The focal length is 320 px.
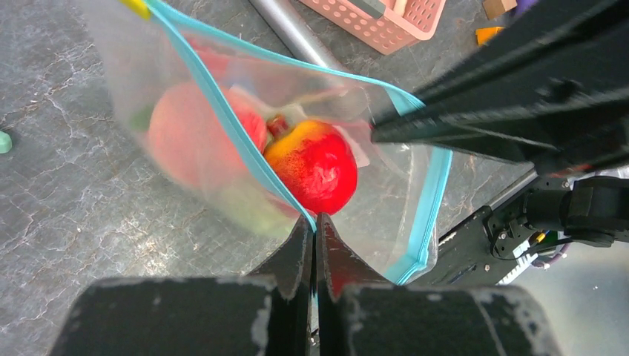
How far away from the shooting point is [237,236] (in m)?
0.356

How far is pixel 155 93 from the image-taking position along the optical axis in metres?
0.327

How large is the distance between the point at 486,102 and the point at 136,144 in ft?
1.042

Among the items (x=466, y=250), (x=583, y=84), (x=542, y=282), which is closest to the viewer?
(x=583, y=84)

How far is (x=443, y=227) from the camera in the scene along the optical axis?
0.461m

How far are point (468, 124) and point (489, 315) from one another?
0.120 metres

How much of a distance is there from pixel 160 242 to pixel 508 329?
0.351 metres

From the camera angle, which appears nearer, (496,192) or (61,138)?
(61,138)

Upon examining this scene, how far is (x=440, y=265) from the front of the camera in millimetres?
456

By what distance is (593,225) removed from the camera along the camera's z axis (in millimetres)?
396

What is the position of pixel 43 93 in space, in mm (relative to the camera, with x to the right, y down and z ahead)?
(-255, -79, 294)

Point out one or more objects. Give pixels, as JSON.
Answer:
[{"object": "teal zipper", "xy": [245, 144]}]

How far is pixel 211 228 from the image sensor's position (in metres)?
0.346

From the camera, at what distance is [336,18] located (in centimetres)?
38.8

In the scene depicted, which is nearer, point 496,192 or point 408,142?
point 408,142

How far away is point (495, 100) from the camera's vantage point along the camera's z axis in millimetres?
119

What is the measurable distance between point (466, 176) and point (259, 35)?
1.141 ft

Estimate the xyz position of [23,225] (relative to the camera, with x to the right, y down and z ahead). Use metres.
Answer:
(-0.268, 0.042, 0.287)
